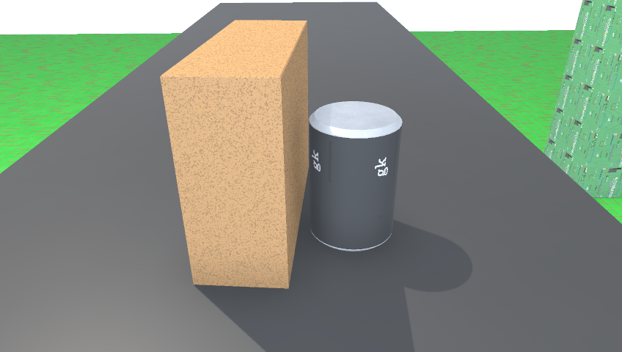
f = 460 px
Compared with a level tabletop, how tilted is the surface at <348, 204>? 90 deg
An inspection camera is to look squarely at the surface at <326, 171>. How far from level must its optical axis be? 0 deg
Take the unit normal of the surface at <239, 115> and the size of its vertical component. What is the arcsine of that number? 0 deg
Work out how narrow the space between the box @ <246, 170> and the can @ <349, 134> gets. 1 cm
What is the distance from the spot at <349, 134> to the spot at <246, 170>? 8 cm
